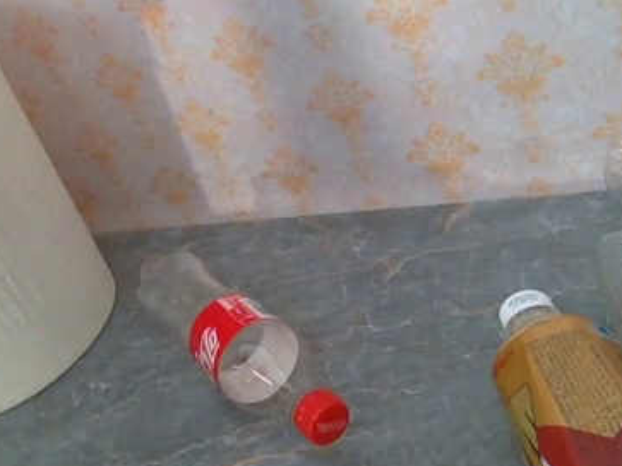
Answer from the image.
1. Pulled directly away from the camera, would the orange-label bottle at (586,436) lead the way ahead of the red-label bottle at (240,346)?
no
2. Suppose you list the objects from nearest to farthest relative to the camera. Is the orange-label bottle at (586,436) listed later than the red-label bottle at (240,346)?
no
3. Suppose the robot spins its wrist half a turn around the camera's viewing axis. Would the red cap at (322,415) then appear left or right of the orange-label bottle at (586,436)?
right
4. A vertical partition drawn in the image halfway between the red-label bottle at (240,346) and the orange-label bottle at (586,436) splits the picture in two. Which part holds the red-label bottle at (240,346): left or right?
left
